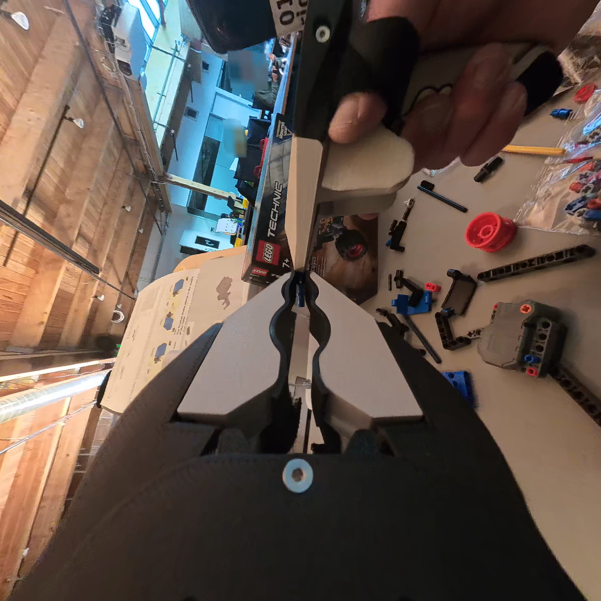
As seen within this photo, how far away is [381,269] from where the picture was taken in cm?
37.9

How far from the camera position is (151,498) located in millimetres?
46

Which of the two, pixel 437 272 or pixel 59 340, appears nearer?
pixel 437 272

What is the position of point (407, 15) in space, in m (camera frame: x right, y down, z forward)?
(0.042, -0.114, 0.100)

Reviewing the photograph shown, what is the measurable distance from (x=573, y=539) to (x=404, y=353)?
18.8 centimetres

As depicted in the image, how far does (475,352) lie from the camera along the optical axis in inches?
8.78

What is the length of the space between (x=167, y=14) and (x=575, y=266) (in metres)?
7.792

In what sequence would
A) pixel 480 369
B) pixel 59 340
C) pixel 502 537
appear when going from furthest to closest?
pixel 59 340
pixel 480 369
pixel 502 537

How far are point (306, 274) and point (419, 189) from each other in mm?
291

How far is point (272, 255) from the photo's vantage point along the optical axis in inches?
12.99

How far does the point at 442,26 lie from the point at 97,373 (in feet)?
19.401

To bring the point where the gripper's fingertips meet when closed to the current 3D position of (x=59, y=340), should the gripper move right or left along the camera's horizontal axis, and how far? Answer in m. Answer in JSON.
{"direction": "left", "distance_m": 4.333}

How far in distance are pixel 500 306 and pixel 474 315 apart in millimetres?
43

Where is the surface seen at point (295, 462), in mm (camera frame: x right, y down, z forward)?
(-1, 33, 52)

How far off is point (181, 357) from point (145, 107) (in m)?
6.004

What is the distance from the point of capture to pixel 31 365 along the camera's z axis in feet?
9.362

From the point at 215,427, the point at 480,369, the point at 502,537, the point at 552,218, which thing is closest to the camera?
the point at 502,537

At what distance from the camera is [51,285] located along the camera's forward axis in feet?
12.158

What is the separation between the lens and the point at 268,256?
32.8cm

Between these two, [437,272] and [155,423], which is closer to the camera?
[155,423]

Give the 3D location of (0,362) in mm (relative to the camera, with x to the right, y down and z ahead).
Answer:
(-3094, 637, 2600)

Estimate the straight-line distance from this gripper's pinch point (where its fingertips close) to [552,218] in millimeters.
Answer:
196

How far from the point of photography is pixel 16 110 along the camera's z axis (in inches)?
111.99

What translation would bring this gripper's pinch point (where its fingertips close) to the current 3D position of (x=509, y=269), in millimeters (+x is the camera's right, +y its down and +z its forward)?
(171, -10, 55)

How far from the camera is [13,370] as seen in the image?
2.396 meters

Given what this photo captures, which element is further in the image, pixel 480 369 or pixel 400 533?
pixel 480 369

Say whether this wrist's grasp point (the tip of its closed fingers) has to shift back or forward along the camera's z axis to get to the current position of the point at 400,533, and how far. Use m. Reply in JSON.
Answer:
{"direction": "back", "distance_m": 0.110}
